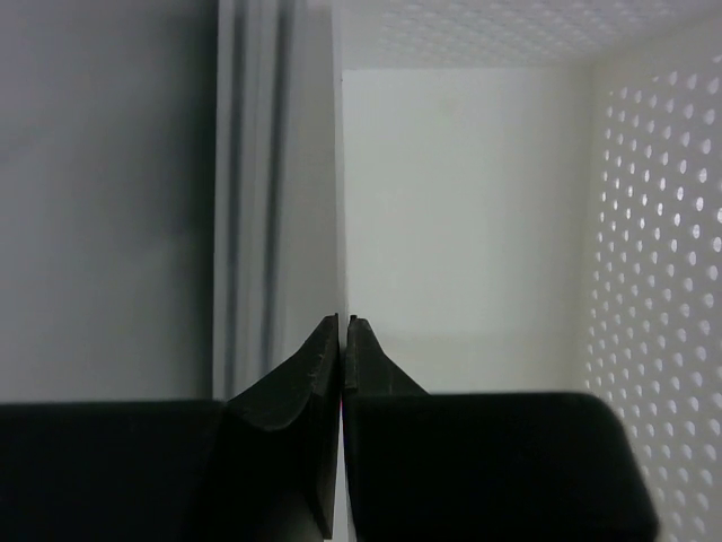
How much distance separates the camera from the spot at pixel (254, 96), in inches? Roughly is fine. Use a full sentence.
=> The camera is separated from the spot at pixel (254, 96) by 9 inches.
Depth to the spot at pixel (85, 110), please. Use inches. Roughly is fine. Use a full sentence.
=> The distance between the lens and the spot at pixel (85, 110) is 9 inches.
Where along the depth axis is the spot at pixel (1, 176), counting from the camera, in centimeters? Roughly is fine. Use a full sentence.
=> From where the picture was taken, the spot at pixel (1, 176) is about 22 centimeters away.
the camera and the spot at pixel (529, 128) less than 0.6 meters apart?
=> Yep.
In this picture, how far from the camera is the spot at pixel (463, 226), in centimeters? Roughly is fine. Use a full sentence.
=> The spot at pixel (463, 226) sits 24 centimeters from the camera.
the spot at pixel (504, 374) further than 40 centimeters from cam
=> Nope.
